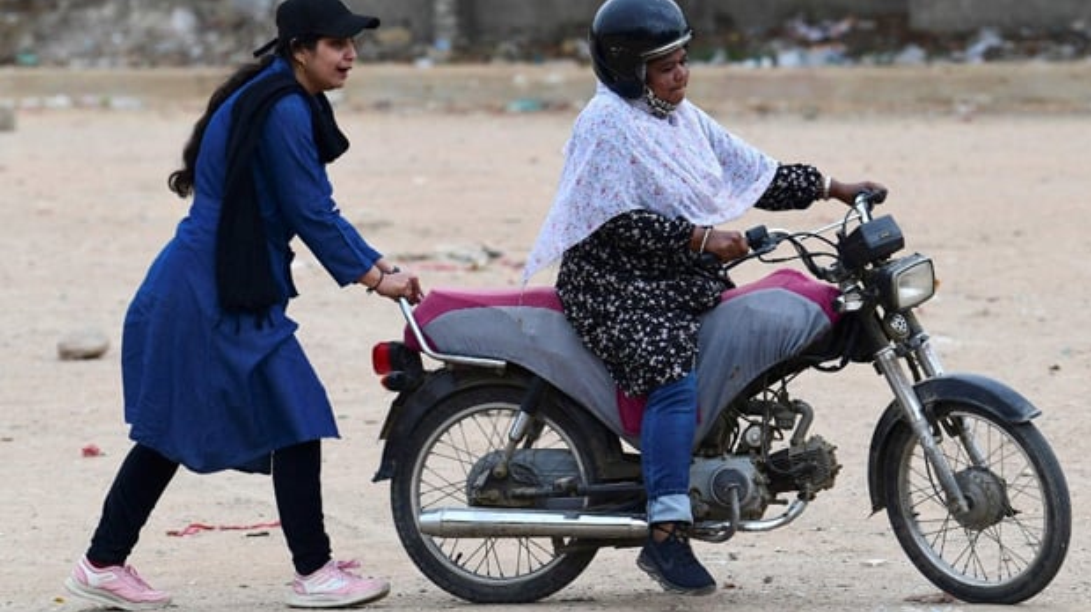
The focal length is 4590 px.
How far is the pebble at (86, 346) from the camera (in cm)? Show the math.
Endpoints: (56, 346), (110, 343)
Actual size ≈ 22.8 cm
Apparent size = √((110 - 56)² + (346 - 343)²) = 54 px
Depth = focal length × actual size / apparent size = 4590 × 22.8 / 54 = 1938.0 cm
